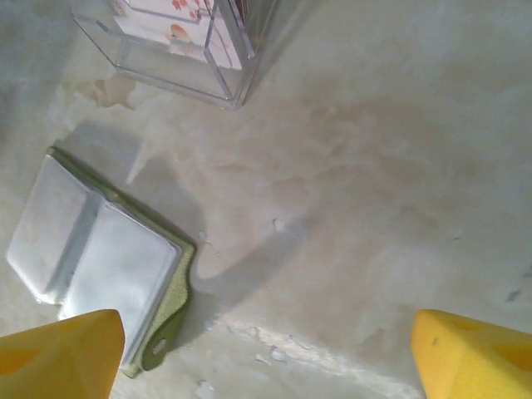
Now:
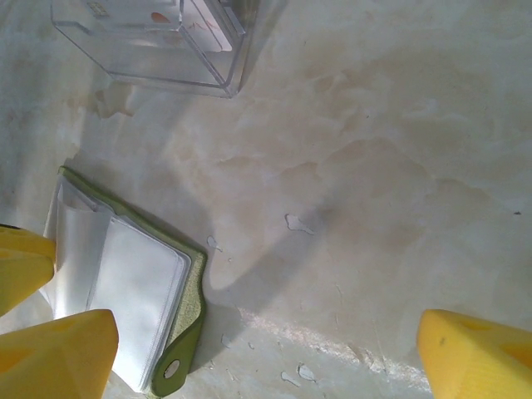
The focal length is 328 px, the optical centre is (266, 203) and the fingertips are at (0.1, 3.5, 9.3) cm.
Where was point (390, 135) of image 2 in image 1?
[368, 164]
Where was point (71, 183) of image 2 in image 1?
[61, 164]
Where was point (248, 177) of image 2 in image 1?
[242, 183]
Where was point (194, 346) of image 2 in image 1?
[178, 328]
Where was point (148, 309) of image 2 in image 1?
[134, 292]
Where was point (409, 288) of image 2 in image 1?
[370, 290]
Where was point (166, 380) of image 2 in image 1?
[153, 356]
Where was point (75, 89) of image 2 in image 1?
[72, 73]
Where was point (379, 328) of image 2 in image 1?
[342, 320]
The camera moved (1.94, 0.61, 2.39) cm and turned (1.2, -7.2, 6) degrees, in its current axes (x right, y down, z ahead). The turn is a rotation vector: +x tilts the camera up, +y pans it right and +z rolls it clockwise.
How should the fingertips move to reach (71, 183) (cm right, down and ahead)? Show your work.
In image 1: (61, 164)
Lens distortion: small
With the camera's turn undone = (61, 164) rotated by (-1.2, 7.2, -6) degrees = (112, 191)
Parallax in x = 112 - 71 = 41 px
Pixels from centre = 112 - 266 = -154 px
Depth = (focal length * move right - pixels from centre * move ahead) / parallax = (328 * 1.94 - (-154) * 2.39) / 41 = (636.32 - (-368.06)) / 41 = 1004.38 / 41 = 24.5 cm
Right of the camera = (x - centre x) * depth / focal length = (71 - 266) * 24.5 / 328 = -14.6 cm
Down from the camera = (y - centre y) * depth / focal length = (183 - 203) * 24.5 / 328 = -1.5 cm
From the fingertips = (right, down, depth) - fingertips = (-14.6, -1.5, 24.5) - (0.1, 3.5, 9.3) = (-14.7, -5.0, 15.2) cm
Between the fingers? no
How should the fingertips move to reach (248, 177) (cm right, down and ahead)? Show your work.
In image 1: (242, 183)
Lens distortion: small
With the camera's turn undone = (242, 183) rotated by (-1.2, 7.2, -6) degrees = (282, 190)
Parallax in x = 282 - 248 = 34 px
Pixels from centre = 282 - 266 = 16 px
Depth = (focal length * move right - pixels from centre * move ahead) / parallax = (328 * 1.94 - 16 * 2.39) / 34 = (636.32 - 38.24) / 34 = 598.08 / 34 = 17.6 cm
Right of the camera = (x - centre x) * depth / focal length = (248 - 266) * 17.6 / 328 = -1.0 cm
Down from the camera = (y - centre y) * depth / focal length = (177 - 203) * 17.6 / 328 = -1.4 cm
From the fingertips = (right, down, depth) - fingertips = (-1.0, -1.4, 17.6) - (0.1, 3.5, 9.3) = (-1.1, -4.9, 8.3) cm
Between the fingers? no
